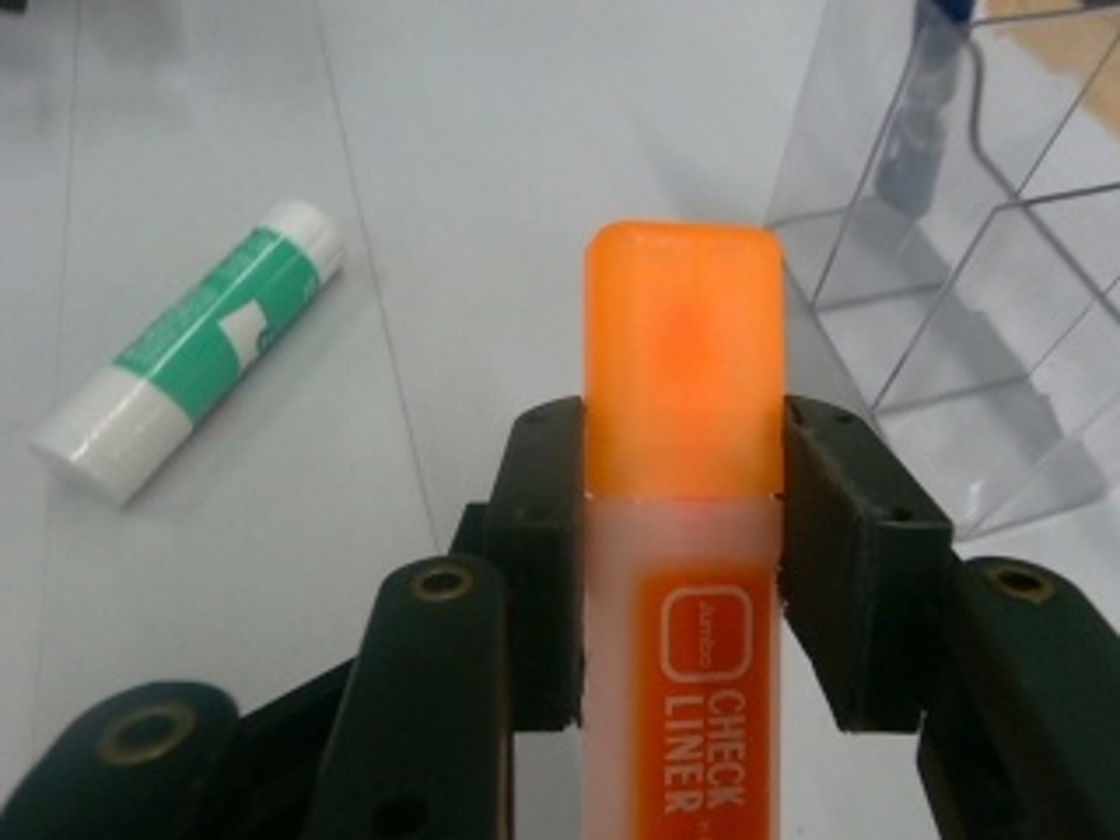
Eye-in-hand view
- distance from camera to the orange highlighter? No need to be exact. Reply in plain English.
- Roughly 10 cm from the viewpoint.
- real length of the glue stick located at (113,432)? No need to be exact. Reply in plain English.
- Around 10 cm, longest side.
- Say how far the glue stick located at (113,432) is from the orange highlighter located at (684,358). No need to be exact. Reply in plain English.
- Just about 15 cm.
- Compute the depth of the glue stick located at (113,432) in camera coordinates. No need to be exact. Reply in plain English.
- Maybe 18 cm.
